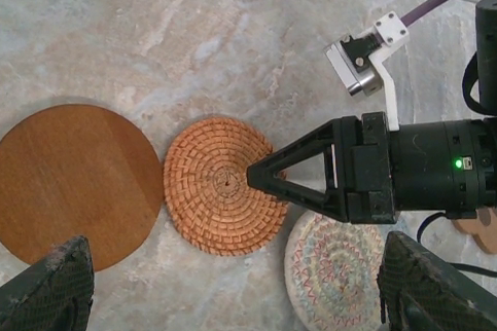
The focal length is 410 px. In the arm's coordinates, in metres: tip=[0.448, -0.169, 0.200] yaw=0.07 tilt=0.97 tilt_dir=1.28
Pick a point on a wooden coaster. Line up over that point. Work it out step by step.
Wooden coaster: at (73, 172)
Going straight down, the gripper lands at: (97, 277)
Gap right in the image ≈ -0.025 m
Gap up in the image ≈ 0.063 m
Image right, in the arm's axes = (cos(yaw), sin(yaw)) = (cos(0.07), sin(0.07)) = (0.998, 0.070)
Image up, in the arm's axes = (-sin(yaw), cos(yaw)) = (-0.070, 0.998)
Move = gap right × image right + gap up × image up = -0.025 × (0.998, 0.070) + 0.063 × (-0.070, 0.998) = (-0.029, 0.061) m
New position = tip + move = (0.448, -0.169) + (-0.029, 0.061) = (0.419, -0.108) m
Distance to move = √((-0.029)² + 0.061²) = 0.068 m
Lined up already (within 0.02 m)? 0.068 ≥ 0.02, so no
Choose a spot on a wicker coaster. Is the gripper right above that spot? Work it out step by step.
Wicker coaster: at (228, 218)
Going straight down, the gripper lands at: (97, 277)
Gap right in the image ≈ 0.088 m
Gap up in the image ≈ 0.042 m
Image right, in the arm's axes = (cos(yaw), sin(yaw)) = (cos(0.07), sin(0.07)) = (0.998, 0.070)
Image up, in the arm's axes = (-sin(yaw), cos(yaw)) = (-0.070, 0.998)
Move = gap right × image right + gap up × image up = 0.088 × (0.998, 0.070) + 0.042 × (-0.070, 0.998) = (0.085, 0.048) m
New position = tip + move = (0.448, -0.169) + (0.085, 0.048) = (0.533, -0.121) m
Distance to move = √(0.085² + 0.048²) = 0.098 m
Lined up (within 0.02 m)? 0.098 ≥ 0.02, so no
